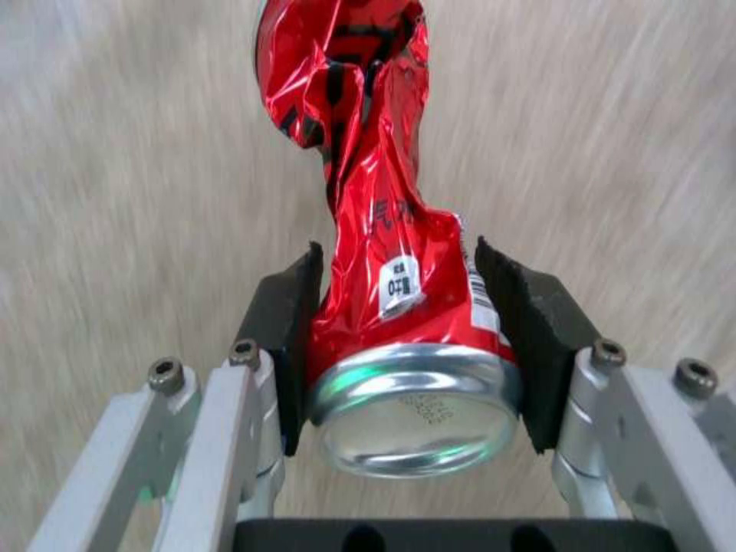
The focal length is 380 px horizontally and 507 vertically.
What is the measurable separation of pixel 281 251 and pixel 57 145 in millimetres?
183

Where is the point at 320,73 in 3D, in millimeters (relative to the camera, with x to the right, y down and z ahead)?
(-14, -47, 114)

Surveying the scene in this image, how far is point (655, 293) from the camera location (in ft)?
0.519

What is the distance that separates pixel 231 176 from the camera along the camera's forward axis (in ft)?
0.718

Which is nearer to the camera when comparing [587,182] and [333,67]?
[333,67]

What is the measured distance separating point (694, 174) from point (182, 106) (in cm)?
28.8

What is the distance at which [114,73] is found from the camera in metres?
0.263

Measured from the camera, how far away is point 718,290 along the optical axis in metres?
0.154

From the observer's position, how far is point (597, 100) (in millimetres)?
194

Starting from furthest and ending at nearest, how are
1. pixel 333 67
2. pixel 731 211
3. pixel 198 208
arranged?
1. pixel 198 208
2. pixel 731 211
3. pixel 333 67

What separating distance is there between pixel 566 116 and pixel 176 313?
0.716 feet

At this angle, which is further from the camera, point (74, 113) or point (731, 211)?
point (74, 113)

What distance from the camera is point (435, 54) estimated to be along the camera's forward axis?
0.733 feet

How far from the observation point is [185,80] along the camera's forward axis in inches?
9.95

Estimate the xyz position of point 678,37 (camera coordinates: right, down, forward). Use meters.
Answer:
(0.166, -0.096, 0.198)

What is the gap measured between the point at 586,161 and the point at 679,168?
0.131 ft

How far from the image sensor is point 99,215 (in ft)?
0.743
